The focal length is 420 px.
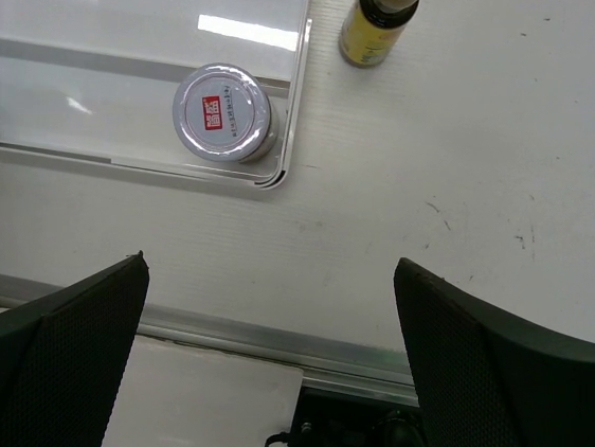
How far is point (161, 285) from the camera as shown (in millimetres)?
389

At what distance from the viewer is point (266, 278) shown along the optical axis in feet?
1.27

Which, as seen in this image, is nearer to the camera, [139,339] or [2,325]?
[2,325]

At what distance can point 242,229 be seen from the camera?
0.38m

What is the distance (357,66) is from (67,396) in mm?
328

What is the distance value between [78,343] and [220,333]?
1.006 ft

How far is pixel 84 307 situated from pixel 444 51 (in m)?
0.35

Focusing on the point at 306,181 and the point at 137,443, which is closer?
the point at 306,181

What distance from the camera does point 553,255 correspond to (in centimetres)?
37.9

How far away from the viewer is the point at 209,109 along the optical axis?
26.0 centimetres

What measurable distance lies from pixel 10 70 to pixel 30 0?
0.06m

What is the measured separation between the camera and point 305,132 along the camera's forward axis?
36.3 centimetres

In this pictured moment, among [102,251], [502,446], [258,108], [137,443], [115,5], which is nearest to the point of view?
[502,446]

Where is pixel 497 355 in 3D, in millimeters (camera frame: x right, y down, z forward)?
(37, 25, 78)

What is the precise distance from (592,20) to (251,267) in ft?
1.17

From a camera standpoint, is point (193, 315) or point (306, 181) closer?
point (306, 181)

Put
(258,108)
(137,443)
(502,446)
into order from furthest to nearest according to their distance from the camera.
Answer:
(137,443), (258,108), (502,446)

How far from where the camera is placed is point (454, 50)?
0.35 m

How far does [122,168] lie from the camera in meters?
0.37

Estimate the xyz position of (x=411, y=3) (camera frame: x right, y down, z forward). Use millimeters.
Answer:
(62, -119, 225)

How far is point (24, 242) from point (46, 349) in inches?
14.15

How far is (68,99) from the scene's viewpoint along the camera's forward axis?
1.167 feet

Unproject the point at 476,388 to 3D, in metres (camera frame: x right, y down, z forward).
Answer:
(0.037, 0.034, 0.086)
